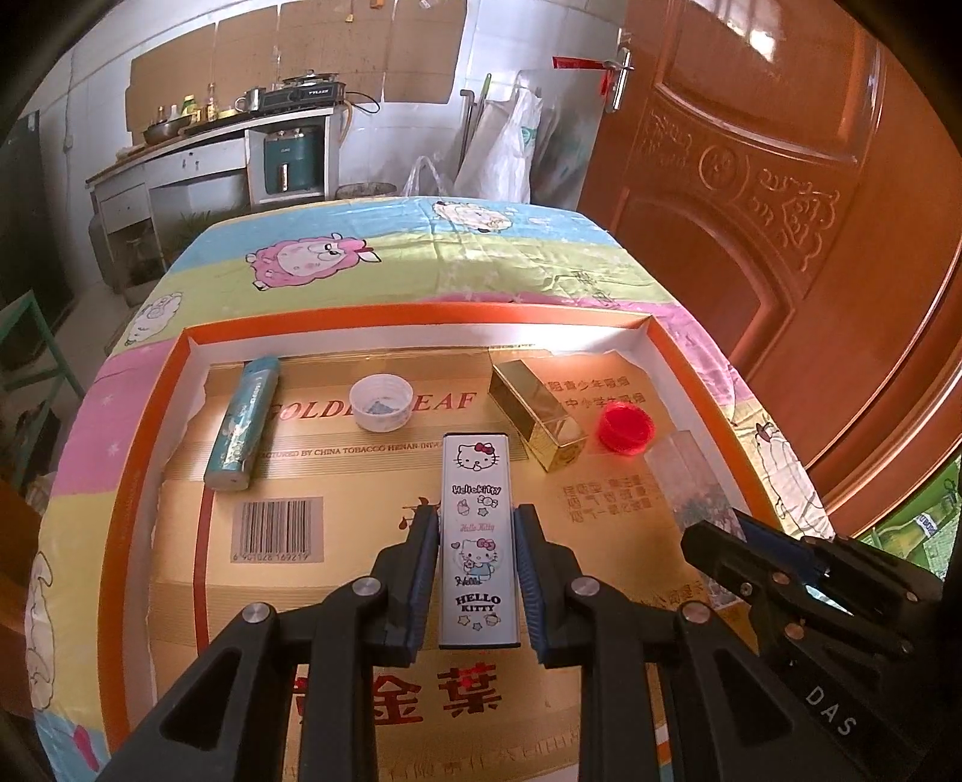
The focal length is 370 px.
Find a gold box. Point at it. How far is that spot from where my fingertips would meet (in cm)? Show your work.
Where the fingertips would meet: pixel (477, 516), depth ≈ 13.1 cm
Gold box: pixel (542, 421), depth ≈ 16.4 cm
Forward = object depth − fingertip depth = 16.4 − 13.1 = 3.3 cm
Right of the fingertips ≈ 2.9 cm
Down from the fingertips ≈ -3.4 cm
Straight-line distance = √(forward² + right² + down²) = √(3.3² + 2.9² + (-3.4)²) = 5.6 cm
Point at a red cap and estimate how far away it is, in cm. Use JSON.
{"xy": [626, 427], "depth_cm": 18.4}
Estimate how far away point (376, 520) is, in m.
0.141
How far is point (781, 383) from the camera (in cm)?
41.6
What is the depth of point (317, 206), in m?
0.380
